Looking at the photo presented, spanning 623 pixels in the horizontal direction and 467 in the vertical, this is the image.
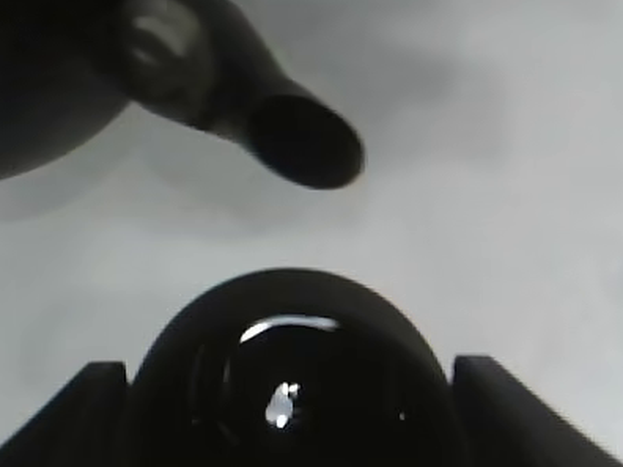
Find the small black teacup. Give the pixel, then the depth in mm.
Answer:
(293, 459), 127 mm

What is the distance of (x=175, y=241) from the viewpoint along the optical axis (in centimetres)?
22.0

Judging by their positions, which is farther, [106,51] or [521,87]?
[521,87]

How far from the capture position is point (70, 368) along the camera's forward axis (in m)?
0.230

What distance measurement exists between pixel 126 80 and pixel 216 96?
0.018 m

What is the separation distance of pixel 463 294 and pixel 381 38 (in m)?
0.071

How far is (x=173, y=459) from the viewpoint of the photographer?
11.1 centimetres

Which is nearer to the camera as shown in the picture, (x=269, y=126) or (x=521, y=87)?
(x=269, y=126)

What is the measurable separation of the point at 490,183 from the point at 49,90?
0.378 feet

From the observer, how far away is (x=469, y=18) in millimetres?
200

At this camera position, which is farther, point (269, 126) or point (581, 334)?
point (581, 334)

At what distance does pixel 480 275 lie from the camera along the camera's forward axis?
0.210 metres

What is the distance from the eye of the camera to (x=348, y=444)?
127 mm

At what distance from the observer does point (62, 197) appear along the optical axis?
0.729 feet

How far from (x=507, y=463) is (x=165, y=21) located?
8.3cm

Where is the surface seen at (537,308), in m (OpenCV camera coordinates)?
(0.058, 0.019, 0.209)

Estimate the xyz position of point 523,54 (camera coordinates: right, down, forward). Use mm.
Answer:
(53, -45, 200)

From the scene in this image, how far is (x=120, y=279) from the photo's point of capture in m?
0.223
